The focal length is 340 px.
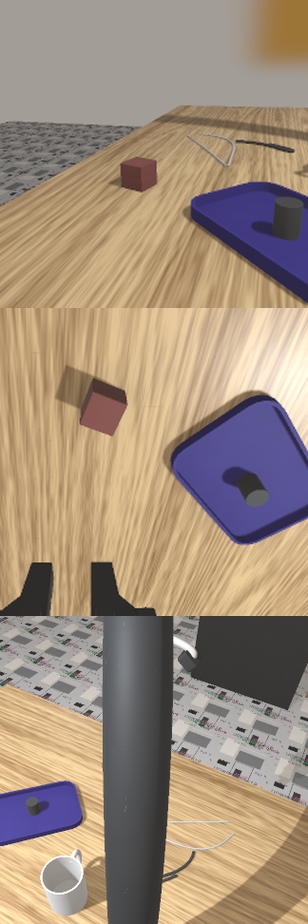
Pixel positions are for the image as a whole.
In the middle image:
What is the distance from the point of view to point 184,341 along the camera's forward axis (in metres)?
0.38

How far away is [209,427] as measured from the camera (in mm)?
433

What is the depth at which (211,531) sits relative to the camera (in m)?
0.54

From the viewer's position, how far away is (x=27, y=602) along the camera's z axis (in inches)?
4.60

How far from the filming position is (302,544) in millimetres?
585

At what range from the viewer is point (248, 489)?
1.510ft

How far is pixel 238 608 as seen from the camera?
2.203ft

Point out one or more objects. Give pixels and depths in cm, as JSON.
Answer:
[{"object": "block", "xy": [103, 407], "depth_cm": 36.2}, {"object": "tray", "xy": [260, 453], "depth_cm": 47.0}, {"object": "cylinder", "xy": [252, 489], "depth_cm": 45.6}]

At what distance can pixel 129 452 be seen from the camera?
17.40 inches
